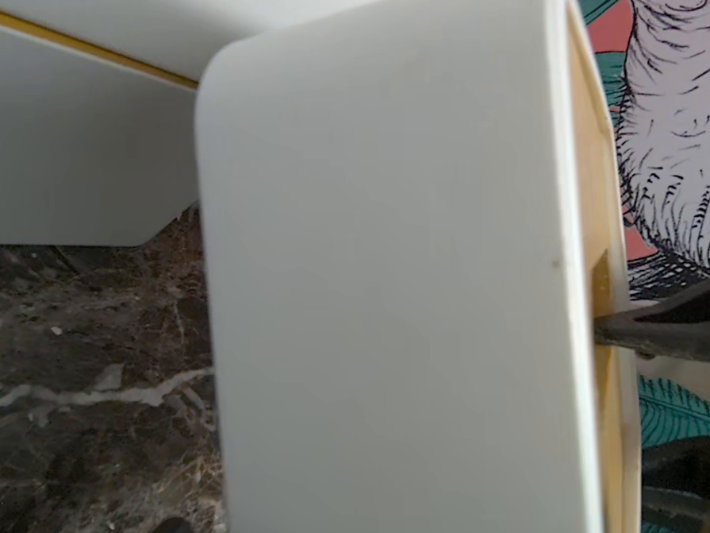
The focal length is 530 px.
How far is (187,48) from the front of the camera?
0.164 m

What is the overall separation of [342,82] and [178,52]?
0.113 m

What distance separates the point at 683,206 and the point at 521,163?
59.1 cm

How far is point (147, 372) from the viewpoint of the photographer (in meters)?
0.230

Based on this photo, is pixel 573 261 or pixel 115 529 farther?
pixel 115 529

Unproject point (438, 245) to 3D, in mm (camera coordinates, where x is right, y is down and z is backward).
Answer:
(10, -2, -63)

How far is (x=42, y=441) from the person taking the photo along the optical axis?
192mm

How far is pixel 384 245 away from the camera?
0.217 feet

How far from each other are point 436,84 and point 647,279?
0.592 m

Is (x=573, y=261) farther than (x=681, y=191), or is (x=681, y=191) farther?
(x=681, y=191)

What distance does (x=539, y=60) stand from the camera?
5.8 centimetres

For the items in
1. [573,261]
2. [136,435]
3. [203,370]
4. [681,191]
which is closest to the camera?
[573,261]

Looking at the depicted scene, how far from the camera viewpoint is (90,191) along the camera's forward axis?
0.206m

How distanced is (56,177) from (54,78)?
0.045 m

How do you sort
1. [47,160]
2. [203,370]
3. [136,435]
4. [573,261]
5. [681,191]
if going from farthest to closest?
[681,191], [203,370], [136,435], [47,160], [573,261]

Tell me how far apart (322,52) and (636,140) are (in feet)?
1.990

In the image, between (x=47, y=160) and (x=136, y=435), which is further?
(x=136, y=435)

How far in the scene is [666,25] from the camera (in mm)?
551

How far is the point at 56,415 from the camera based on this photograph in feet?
0.650

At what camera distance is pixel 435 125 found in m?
0.063

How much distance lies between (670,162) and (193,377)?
54.0 cm

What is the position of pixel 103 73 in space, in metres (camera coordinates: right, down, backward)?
(-0.068, -0.050, -0.159)

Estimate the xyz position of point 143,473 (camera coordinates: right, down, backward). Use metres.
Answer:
(-0.073, 0.068, -0.209)
